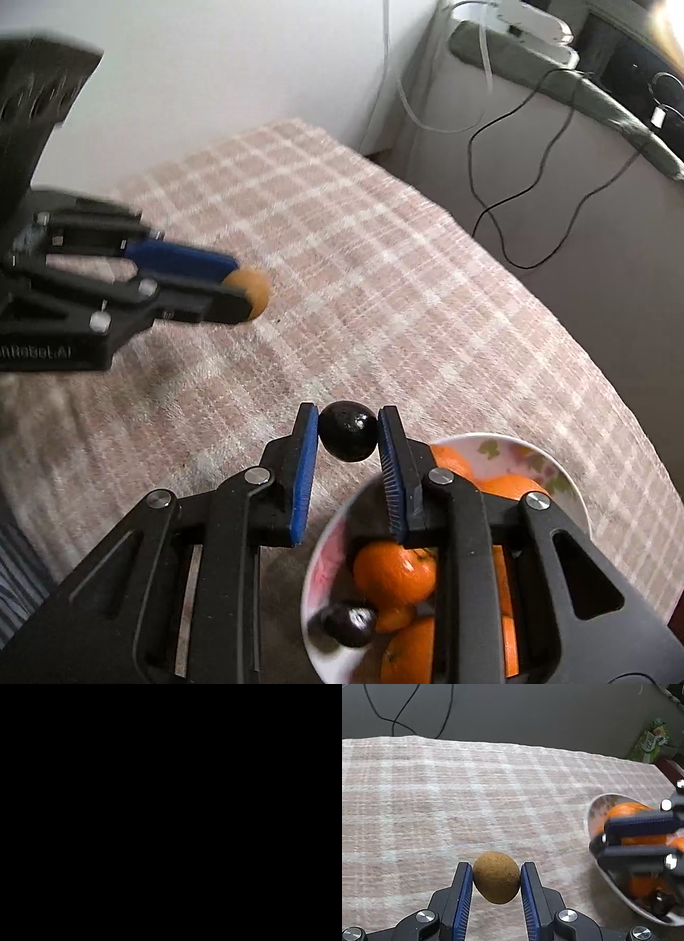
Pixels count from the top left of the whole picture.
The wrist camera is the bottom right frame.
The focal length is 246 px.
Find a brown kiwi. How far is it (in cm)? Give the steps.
Position in the image: (495, 877)
Edges: (496, 851), (496, 904)
Size in pixels = 904 - 851 = 53 px
Actual size: about 2.7 cm
Distance = focal length * actual size / size in pixels = 246 * 2.7 / 53 = 12.5 cm
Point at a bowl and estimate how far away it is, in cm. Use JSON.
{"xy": [593, 813], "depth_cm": 24.4}
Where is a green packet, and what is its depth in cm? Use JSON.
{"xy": [654, 740], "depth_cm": 83.9}
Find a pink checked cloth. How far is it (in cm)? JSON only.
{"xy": [362, 820], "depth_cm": 18.8}
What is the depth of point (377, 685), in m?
0.431
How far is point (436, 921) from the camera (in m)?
0.076
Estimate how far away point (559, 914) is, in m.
0.077
